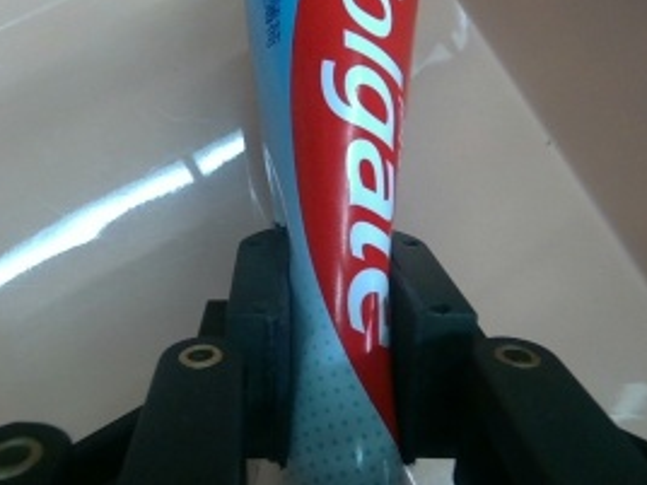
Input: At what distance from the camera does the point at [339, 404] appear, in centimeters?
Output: 7.6
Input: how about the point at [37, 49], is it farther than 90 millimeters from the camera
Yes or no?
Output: Yes.
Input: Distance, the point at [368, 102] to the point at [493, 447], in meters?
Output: 0.052
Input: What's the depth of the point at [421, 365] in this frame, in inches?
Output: 2.9
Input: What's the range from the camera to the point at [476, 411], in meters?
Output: 0.068
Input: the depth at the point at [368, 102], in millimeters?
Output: 83
